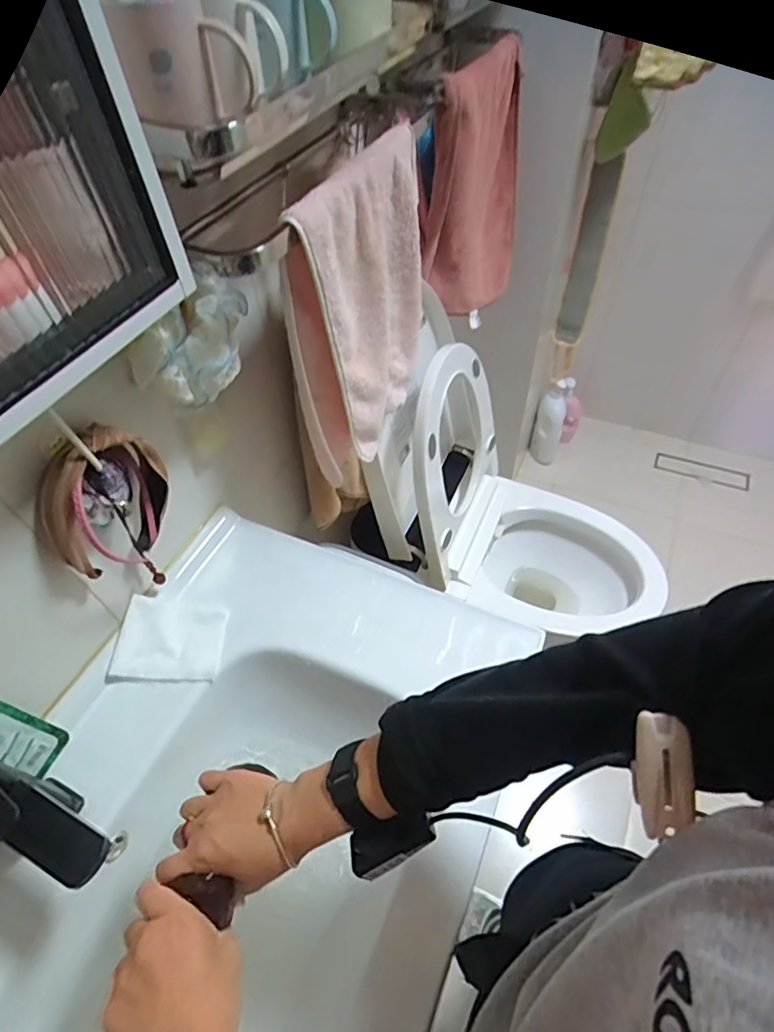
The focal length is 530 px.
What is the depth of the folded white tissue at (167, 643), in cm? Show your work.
Opposite edges: (115, 639), (225, 639)
True size ≈ 13.3 cm
Size in pixels = 225 - 115 = 110 px
Distance from the camera = focal length × true size / size in pixels = 530 × 13.3 / 110 = 64.1 cm
